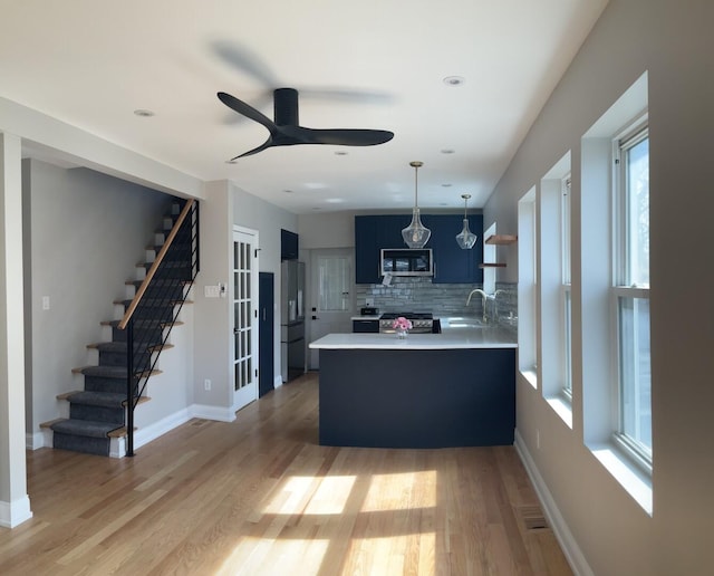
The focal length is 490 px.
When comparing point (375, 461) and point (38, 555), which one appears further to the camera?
point (375, 461)

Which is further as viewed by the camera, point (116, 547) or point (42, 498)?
point (42, 498)

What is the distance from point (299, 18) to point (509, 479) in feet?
10.4

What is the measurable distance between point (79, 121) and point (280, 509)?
287 centimetres

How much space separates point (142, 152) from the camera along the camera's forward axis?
13.3 feet

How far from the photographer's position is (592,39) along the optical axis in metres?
2.10

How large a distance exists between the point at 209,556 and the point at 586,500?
74.4 inches

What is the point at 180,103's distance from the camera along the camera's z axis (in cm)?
296

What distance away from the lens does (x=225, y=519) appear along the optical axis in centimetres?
294

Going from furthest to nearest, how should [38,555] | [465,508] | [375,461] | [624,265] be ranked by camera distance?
[375,461] > [465,508] > [38,555] > [624,265]

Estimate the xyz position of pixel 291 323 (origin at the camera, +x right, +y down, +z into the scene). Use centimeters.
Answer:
(-96, 52, 720)

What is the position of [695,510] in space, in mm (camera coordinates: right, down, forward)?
(894, 588, 1291)

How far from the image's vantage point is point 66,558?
254 centimetres

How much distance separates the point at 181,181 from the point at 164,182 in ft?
0.95

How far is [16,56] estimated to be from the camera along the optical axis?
93.4 inches

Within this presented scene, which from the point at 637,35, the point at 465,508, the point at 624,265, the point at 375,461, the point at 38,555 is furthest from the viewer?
the point at 375,461

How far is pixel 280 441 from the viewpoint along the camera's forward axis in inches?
173

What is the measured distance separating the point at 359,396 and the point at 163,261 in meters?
2.92

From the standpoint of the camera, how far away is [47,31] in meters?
2.14

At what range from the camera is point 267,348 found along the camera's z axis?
6.41 m

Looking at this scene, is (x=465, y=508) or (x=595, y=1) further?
(x=465, y=508)

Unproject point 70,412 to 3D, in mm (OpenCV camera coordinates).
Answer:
(-2629, 1143, 4492)

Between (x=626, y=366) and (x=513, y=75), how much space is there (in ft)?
5.19
